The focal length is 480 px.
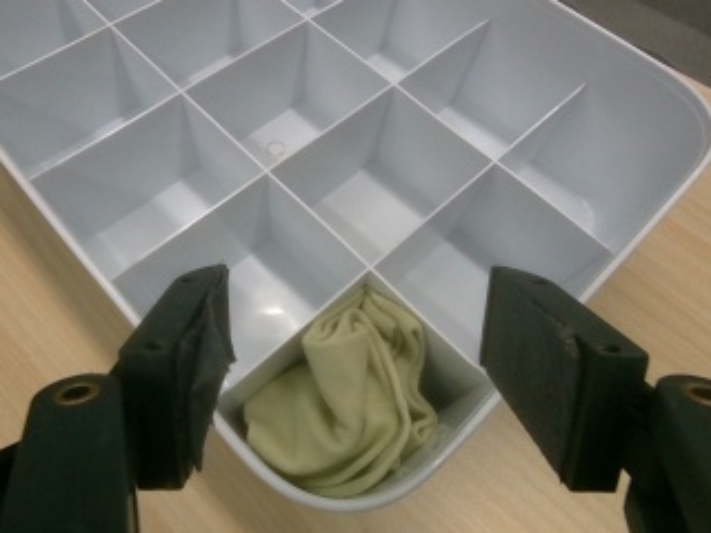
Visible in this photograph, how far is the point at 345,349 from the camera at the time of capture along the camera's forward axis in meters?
0.17

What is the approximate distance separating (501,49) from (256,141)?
0.471 feet

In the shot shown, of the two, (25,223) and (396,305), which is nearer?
(396,305)

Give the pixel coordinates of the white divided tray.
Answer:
(14,163)

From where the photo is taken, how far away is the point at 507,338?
0.308ft

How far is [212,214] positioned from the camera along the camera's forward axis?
0.19 meters

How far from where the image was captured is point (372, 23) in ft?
0.98

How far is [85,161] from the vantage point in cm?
20.1

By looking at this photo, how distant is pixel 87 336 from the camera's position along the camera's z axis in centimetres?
21.7

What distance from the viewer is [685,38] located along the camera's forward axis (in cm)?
126.0

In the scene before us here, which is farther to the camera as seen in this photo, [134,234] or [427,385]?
[134,234]

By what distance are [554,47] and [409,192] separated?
0.10 m

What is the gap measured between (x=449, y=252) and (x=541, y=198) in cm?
5.6

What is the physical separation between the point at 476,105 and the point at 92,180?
8.62 inches

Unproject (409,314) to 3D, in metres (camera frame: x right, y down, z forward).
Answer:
(0.020, 0.018, 0.182)

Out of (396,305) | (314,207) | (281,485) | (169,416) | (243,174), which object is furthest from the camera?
(314,207)

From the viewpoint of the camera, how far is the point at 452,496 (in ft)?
0.68

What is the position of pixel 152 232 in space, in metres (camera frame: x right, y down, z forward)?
(-0.105, -0.018, 0.242)

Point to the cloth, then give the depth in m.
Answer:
(347, 405), 0.162 m
